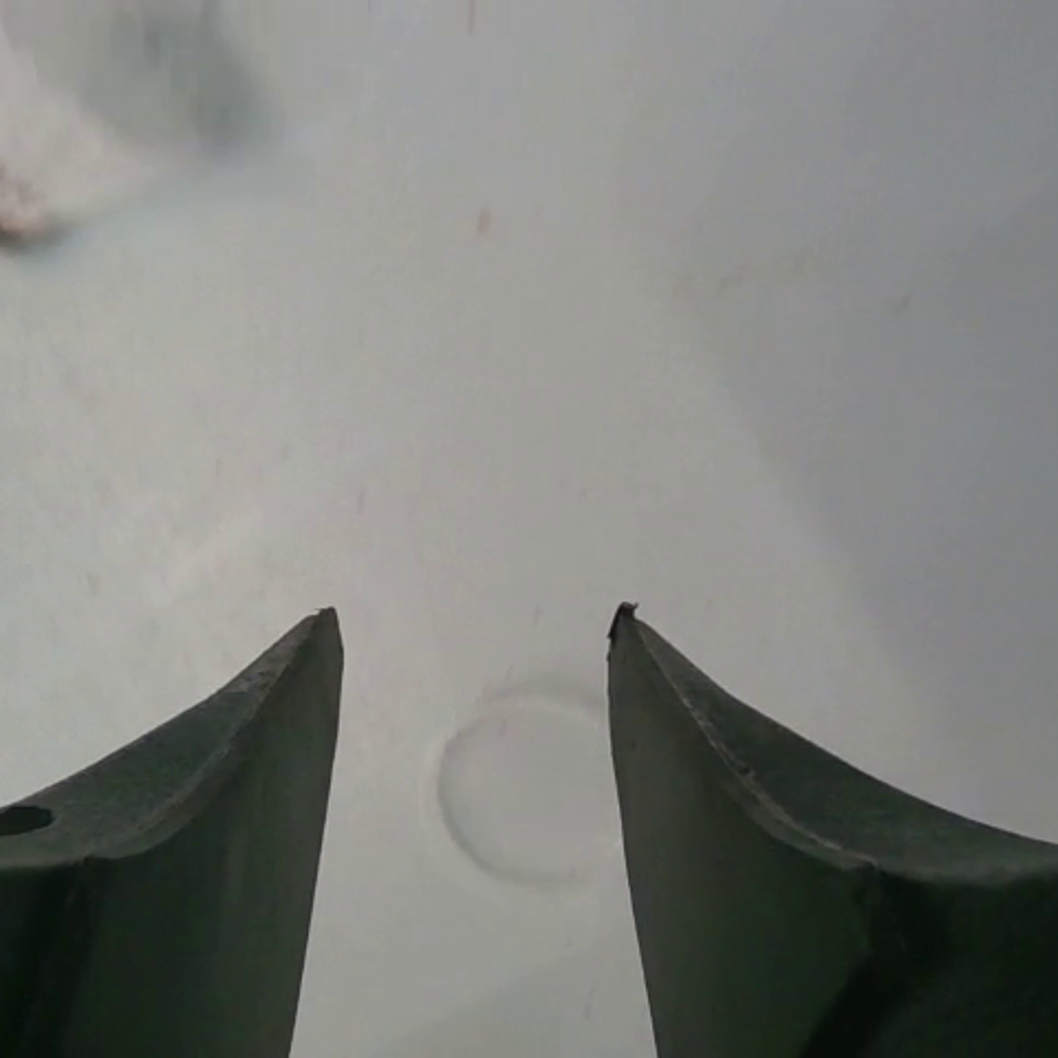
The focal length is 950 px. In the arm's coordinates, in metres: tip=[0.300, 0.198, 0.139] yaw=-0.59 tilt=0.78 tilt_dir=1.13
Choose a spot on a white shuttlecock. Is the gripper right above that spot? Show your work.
White shuttlecock: pixel (100, 76)
Spot straight below the gripper: (538, 535)
Error right in the picture ≈ -0.123 m
Error up in the picture ≈ 0.128 m
Picture right, in the arm's axes = (cos(yaw), sin(yaw)) = (cos(-0.59), sin(-0.59)) = (0.831, -0.556)
Picture up, in the arm's axes = (-sin(yaw), cos(yaw)) = (0.556, 0.831)
Move = error right × picture right + error up × picture up = -0.123 × (0.831, -0.556) + 0.128 × (0.556, 0.831) = (-0.031, 0.175) m
Target = tip + move = (0.300, 0.198) + (-0.031, 0.175) = (0.269, 0.373) m
Distance to move = √((-0.031)² + 0.175²) = 0.178 m
Lined up (within 0.02 m)? 0.178 ≥ 0.02, so no
